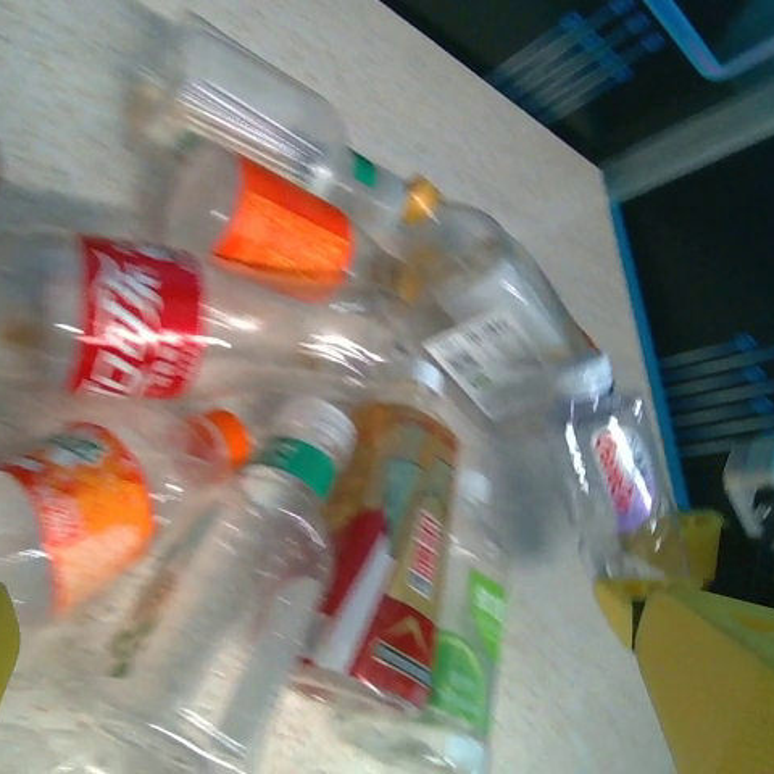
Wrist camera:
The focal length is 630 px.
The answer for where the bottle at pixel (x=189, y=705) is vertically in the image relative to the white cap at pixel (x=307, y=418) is down.
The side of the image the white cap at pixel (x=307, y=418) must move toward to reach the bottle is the left.
